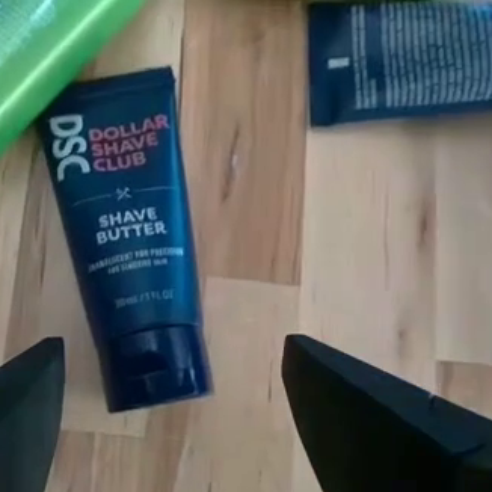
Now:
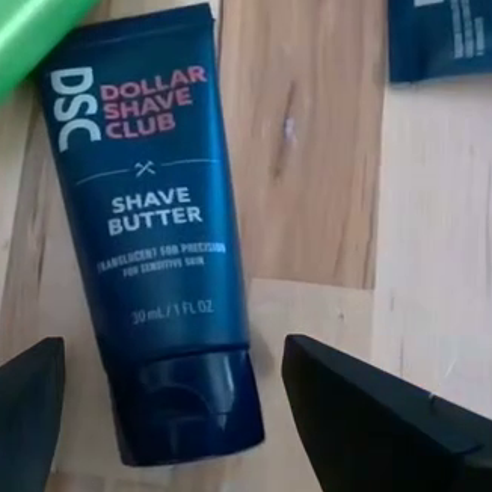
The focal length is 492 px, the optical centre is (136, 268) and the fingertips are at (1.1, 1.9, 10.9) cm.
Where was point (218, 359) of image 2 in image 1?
[178, 331]
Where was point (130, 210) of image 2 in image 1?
[113, 225]
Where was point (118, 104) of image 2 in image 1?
[102, 145]
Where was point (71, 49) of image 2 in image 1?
[65, 100]
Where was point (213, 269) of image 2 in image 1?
[174, 267]
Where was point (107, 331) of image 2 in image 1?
[96, 314]
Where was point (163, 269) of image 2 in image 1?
[137, 267]
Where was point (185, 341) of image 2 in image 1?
[153, 319]
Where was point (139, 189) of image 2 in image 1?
[119, 209]
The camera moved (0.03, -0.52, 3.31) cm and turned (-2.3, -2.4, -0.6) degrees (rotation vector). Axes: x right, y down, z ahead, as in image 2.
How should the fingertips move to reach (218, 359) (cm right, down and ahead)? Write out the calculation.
Match in image 1: (178, 331)
Lens distortion: small
With the camera's turn undone = (178, 331) rotated by (2.3, 2.4, 0.6) degrees = (198, 312)
Disparity in y = 312 - 359 = -47 px
Pixels from centre = 312 - 268 = 44 px
Depth = (focal length * move down - pixels from centre * move ahead) / disparity = (492 * (-0.52) - 44 * 3.31) / (-47) = (-255.84 - 145.64) / (-47) = -401.48 / (-47) = 8.5 cm
Right of the camera = (x - centre x) * depth / focal length = (218 - 136) * 8.5 / 492 = 1.4 cm
Down from the camera = (y - centre y) * depth / focal length = (359 - 268) * 8.5 / 492 = 1.6 cm
From the fingertips = (right, down, depth) - fingertips = (1.4, 1.6, 8.5) - (1.1, 1.9, 10.9) = (0.3, -0.3, -2.4) cm
Between the fingers? maybe
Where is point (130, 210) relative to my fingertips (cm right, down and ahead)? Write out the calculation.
Match in image 1: (113, 225)
Lens distortion: small
With the camera's turn undone = (113, 225) rotated by (2.3, 2.4, 0.6) degrees = (134, 205)
Disparity in y = 205 - 210 = -5 px, too small to triangulate
Depth: about 10.0 cm
Right of the camera = (x - centre x) * depth / focal length = (130 - 136) * 10.0 / 492 = -0.1 cm
Down from the camera = (y - centre y) * depth / focal length = (210 - 268) * 10.0 / 492 = -1.2 cm
From the fingertips = (right, down, depth) - fingertips = (-0.1, -1.2, 10.0) - (1.1, 1.9, 10.9) = (-1.2, -3.1, -0.9) cm
Between the fingers? no
